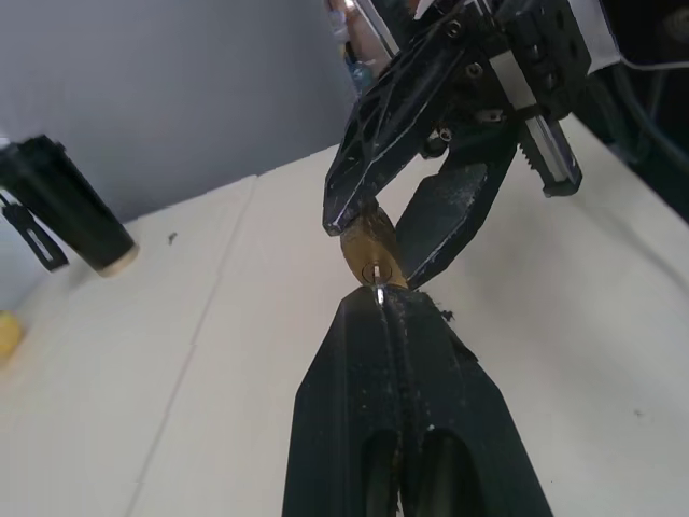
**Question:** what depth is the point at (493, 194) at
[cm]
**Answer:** 13.3

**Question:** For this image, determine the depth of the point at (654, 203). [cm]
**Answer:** 28.6

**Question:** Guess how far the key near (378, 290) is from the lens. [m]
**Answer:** 0.094

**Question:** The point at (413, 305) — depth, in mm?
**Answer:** 81

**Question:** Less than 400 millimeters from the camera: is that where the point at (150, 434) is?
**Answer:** yes

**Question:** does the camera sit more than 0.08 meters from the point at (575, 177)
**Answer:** yes

